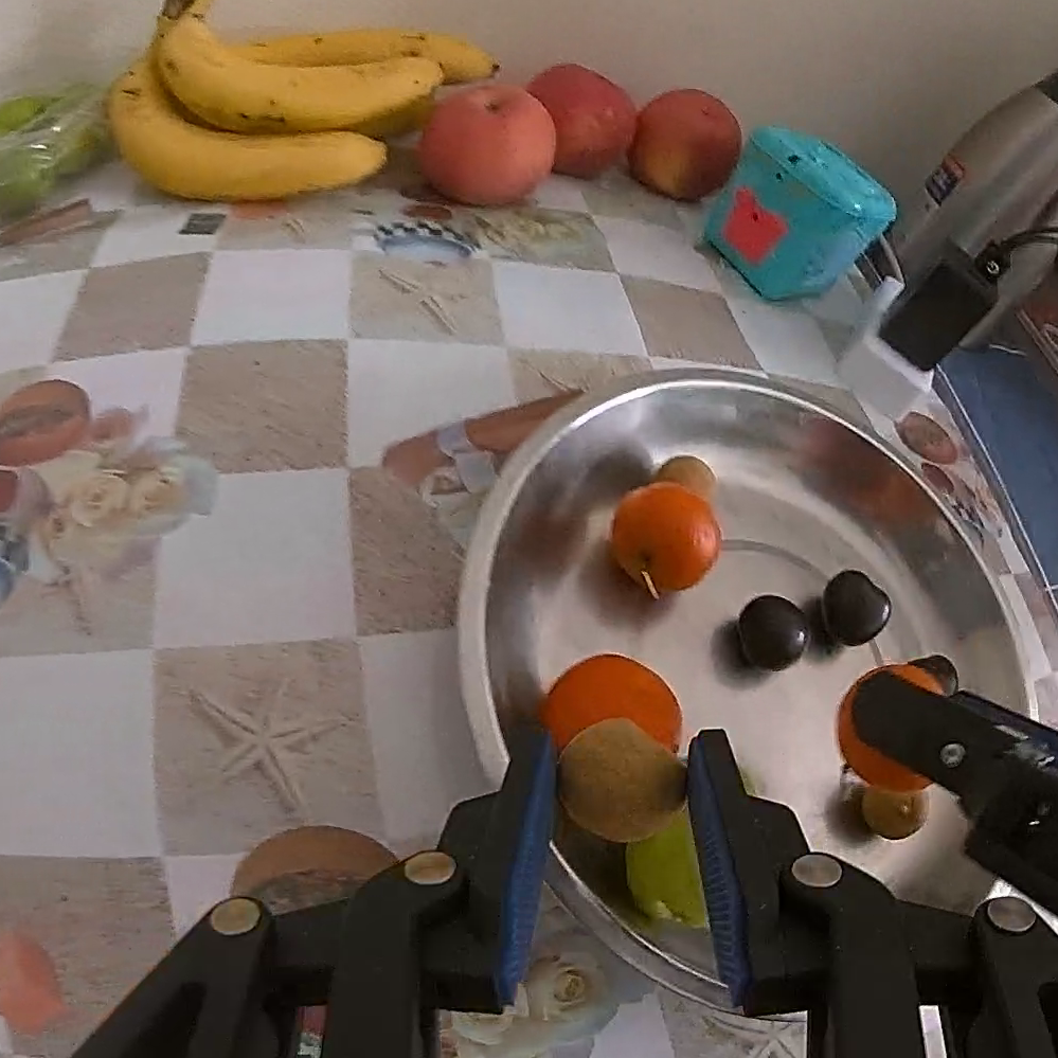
Q1. Of the left or right border of the picture, which does the teal box at pixel x=800, y=209 sit nearer to?
A1. Right.

Q2. Would the teal box at pixel x=800, y=209 get closer to the centre if the camera's view shifted right?
A2. Yes.

